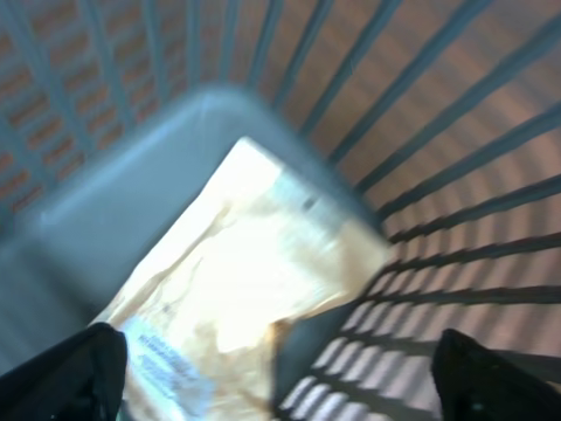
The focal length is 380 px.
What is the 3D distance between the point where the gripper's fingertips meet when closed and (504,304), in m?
0.144

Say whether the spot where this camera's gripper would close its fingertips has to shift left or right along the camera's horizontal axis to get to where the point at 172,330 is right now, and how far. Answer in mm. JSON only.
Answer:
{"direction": "left", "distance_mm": 72}

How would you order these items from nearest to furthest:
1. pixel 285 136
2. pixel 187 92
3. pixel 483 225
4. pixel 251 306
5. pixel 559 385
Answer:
1. pixel 559 385
2. pixel 483 225
3. pixel 251 306
4. pixel 187 92
5. pixel 285 136

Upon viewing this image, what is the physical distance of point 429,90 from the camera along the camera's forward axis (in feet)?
0.773

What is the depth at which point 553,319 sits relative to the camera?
15.8 cm

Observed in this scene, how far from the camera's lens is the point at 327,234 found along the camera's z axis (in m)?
0.296

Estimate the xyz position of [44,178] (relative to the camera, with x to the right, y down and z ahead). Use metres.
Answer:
(-0.174, -0.024, 0.278)

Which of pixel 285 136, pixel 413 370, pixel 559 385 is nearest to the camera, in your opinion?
pixel 559 385

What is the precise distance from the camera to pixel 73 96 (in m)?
0.240

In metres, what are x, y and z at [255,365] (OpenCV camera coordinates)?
(-0.017, 0.107, 0.260)

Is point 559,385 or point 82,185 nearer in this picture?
point 559,385

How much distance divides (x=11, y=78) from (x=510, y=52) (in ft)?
0.850

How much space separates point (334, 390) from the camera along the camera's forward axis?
0.750 ft

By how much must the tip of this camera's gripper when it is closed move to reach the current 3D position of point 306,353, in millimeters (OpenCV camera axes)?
(22, 75, 192)

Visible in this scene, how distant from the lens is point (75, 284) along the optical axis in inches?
10.96

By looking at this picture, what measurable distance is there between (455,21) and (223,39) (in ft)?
0.571

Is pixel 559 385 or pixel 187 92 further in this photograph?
pixel 187 92

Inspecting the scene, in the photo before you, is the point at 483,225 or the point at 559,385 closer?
the point at 559,385

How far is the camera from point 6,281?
0.882 ft

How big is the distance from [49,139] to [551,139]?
303 mm

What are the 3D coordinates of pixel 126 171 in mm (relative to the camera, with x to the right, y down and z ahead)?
(-126, -32, 311)

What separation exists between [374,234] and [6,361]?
0.287 metres

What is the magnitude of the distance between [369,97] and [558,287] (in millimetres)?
166

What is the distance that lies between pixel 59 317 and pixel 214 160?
0.169 m

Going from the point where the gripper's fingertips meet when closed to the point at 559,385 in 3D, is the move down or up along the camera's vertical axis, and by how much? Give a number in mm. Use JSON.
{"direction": "down", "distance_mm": 28}

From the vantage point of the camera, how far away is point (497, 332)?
17.4 cm

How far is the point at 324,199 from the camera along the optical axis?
0.335 metres
